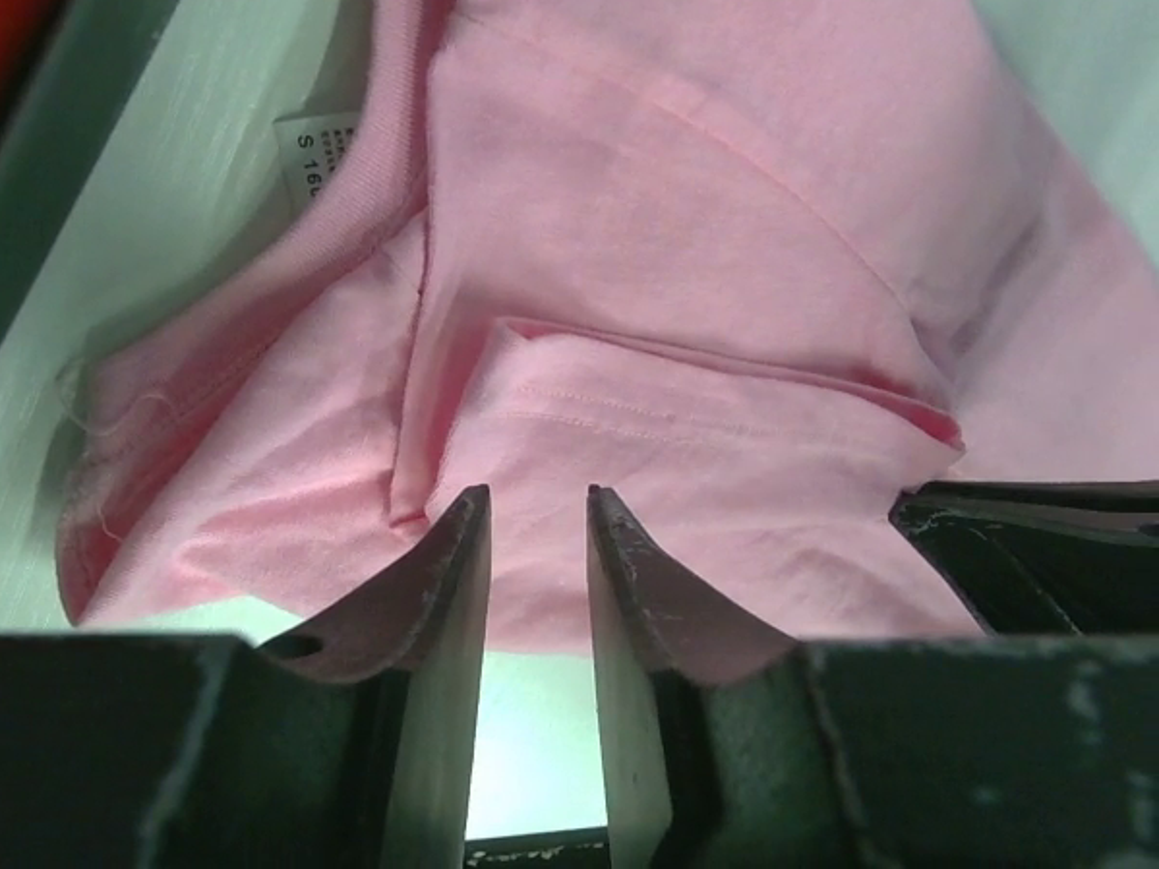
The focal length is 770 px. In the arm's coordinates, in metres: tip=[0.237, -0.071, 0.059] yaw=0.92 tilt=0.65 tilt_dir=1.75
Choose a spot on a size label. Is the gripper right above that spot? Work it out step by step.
Size label: at (318, 155)
Going straight down, the gripper lands at: (469, 431)
Gap right in the image ≈ -0.025 m
Gap up in the image ≈ 0.060 m
Image right, in the arm's axes = (cos(yaw), sin(yaw)) = (cos(0.92), sin(0.92)) = (0.606, 0.796)
Image up, in the arm's axes = (-sin(yaw), cos(yaw)) = (-0.796, 0.606)
Move = gap right * image right + gap up * image up = -0.025 * (0.606, 0.796) + 0.060 * (-0.796, 0.606) = (-0.063, 0.016) m
Target = tip + move = (0.237, -0.071) + (-0.063, 0.016) = (0.174, -0.055) m
Length of the move = sqrt((-0.063)^2 + 0.016^2) = 0.065 m
Lined up (within 0.02 m)? 0.065 >= 0.02, so no
